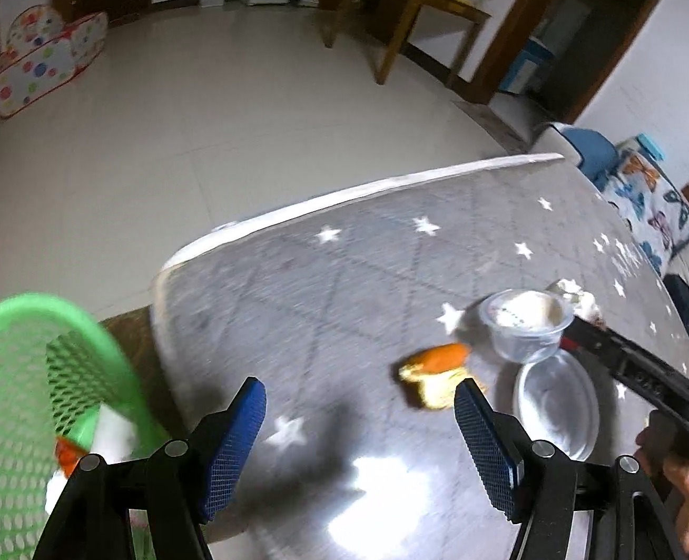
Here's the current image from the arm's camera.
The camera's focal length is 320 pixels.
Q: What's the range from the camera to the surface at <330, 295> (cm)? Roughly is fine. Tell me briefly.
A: That's 21 cm.
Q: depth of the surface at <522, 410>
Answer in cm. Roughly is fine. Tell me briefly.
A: The camera is 18 cm from the surface at <522, 410>.
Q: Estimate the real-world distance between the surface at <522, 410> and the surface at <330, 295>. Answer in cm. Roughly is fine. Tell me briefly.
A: approx 15 cm
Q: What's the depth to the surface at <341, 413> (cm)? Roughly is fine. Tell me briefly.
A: Roughly 17 cm.
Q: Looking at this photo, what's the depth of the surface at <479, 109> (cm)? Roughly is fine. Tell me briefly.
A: 223 cm, roughly.
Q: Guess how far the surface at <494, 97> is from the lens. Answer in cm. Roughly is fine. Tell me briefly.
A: Around 258 cm.
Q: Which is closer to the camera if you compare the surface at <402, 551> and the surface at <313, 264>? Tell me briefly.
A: That's the surface at <402, 551>.
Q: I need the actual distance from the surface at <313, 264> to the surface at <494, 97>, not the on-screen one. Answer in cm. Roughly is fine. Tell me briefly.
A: It comes to 331 cm.
